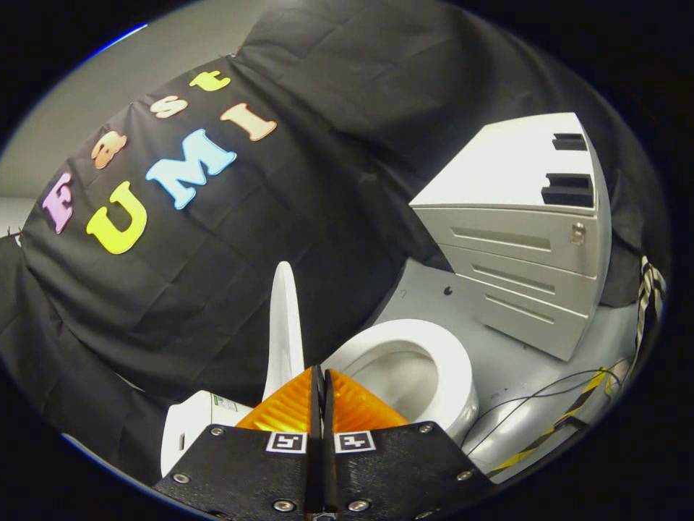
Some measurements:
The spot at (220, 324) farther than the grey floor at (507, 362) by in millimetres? Approx. 314 millimetres.
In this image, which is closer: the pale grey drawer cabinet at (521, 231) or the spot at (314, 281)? The pale grey drawer cabinet at (521, 231).
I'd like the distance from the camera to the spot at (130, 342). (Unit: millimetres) Approx. 662 millimetres.
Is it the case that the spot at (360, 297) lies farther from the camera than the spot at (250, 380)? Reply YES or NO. YES.
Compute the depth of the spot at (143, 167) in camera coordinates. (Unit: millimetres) Approx. 698 millimetres.
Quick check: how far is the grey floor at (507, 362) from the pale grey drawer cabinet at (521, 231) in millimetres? Approx. 558 millimetres.
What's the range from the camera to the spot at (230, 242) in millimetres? Approx. 899 millimetres.
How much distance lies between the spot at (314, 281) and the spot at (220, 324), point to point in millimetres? Approx. 479 millimetres.
